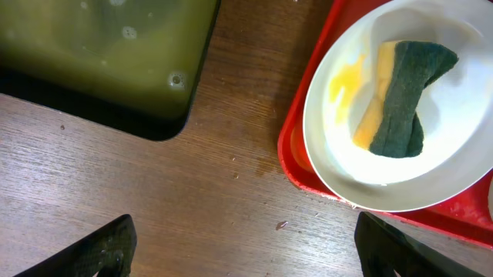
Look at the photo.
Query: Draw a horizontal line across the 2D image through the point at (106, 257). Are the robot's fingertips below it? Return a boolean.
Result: False.
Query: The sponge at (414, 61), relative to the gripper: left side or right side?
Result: Confirmed: right.
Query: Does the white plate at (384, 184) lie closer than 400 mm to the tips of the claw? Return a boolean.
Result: True
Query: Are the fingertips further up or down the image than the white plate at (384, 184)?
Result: The fingertips are further down in the image.
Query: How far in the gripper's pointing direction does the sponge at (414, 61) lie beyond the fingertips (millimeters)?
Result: Approx. 125 mm.
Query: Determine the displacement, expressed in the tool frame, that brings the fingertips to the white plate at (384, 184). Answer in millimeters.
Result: The gripper should go 139 mm to the right, 80 mm down and 136 mm forward.
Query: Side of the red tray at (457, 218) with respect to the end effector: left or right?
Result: The answer is right.
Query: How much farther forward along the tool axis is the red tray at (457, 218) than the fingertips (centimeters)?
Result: Around 13.1 cm to go.
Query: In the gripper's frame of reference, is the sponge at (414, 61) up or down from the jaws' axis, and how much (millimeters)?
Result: For the arm to point straight at the sponge at (414, 61), its up/down shift in the tool frame is 42 mm up.
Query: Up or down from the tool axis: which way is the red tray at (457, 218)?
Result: In the gripper's frame, the vertical direction toward the red tray at (457, 218) is down.
